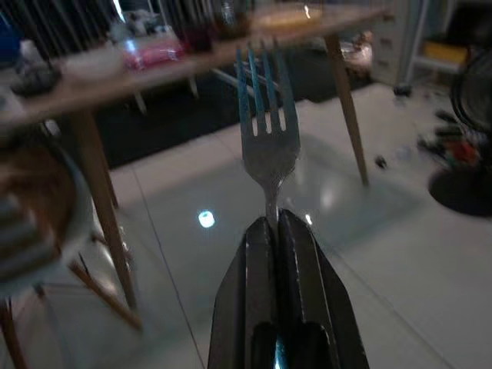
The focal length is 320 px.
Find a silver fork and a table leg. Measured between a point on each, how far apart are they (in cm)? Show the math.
Silver fork: pixel (270, 153), depth ≈ 12.4 cm
Table leg: pixel (332, 41), depth ≈ 102.3 cm
Difference across the image ≈ 52.3 cm
Depth difference = 102.3 - 12.4 = 89.9 cm
Total distance = √(difference across the image² + depth difference²) = √(52.3² + 89.9²) = 104.0 cm
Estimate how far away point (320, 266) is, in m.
0.077
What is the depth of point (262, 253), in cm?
8.1
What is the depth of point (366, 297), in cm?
92.3
